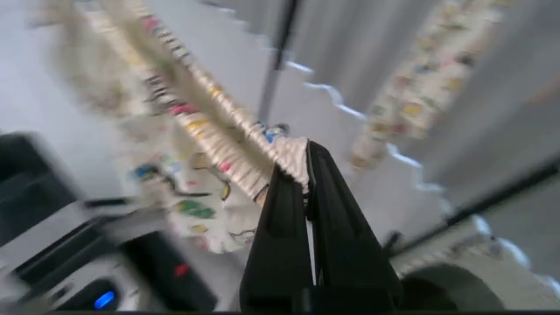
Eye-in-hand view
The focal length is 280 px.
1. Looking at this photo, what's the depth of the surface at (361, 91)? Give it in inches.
58.2 inches
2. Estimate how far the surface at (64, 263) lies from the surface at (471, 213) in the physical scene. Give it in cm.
89.1 centimeters
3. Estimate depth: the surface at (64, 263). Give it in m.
0.502 meters
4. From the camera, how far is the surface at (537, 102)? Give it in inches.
37.2 inches
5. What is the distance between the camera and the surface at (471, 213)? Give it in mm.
698 millimeters
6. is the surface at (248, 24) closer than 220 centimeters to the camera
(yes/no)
Yes
